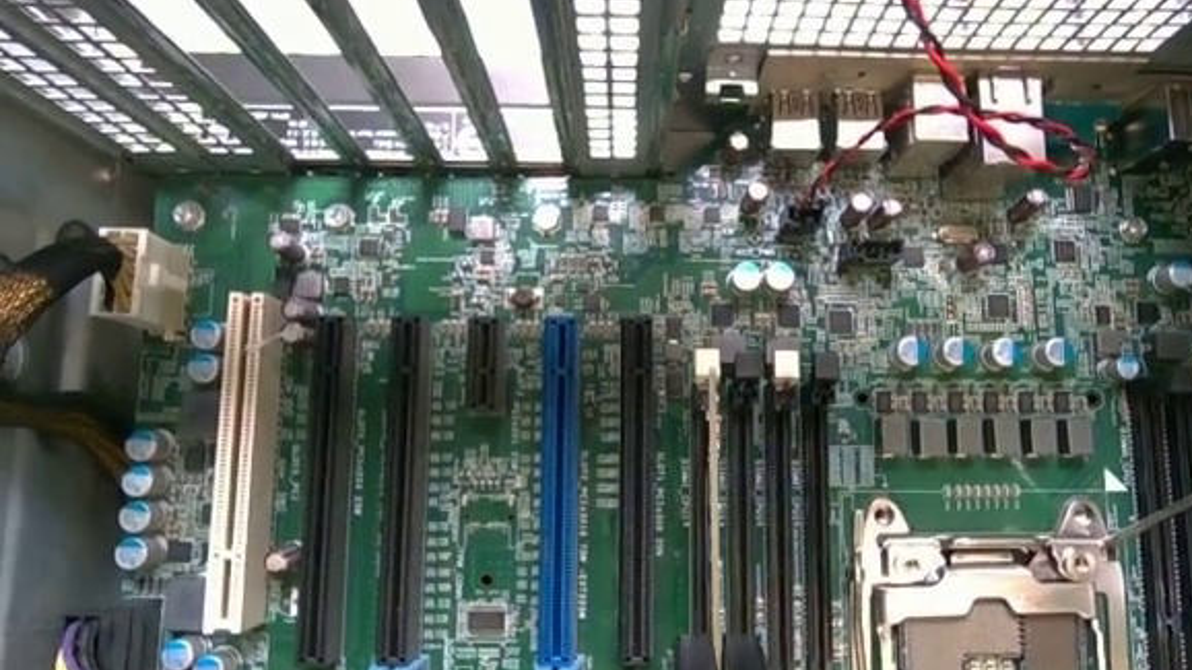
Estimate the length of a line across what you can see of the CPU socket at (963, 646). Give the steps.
Actual size ≈ 7.8 cm
Opposite edges: (854, 646), (1131, 646)
Size in pixels = 1131 - 854 = 277 px
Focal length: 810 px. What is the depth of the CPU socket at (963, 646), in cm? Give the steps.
Distance = focal length · actual size / size in pixels = 810 · 7.8 / 277 = 22.8 cm
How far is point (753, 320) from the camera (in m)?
0.231
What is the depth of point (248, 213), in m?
0.230
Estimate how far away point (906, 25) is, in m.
0.194
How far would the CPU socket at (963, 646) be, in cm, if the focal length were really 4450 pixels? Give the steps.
Distance = focal length · actual size / size in pixels = 4450 · 7.8 / 277 = 125.3 cm
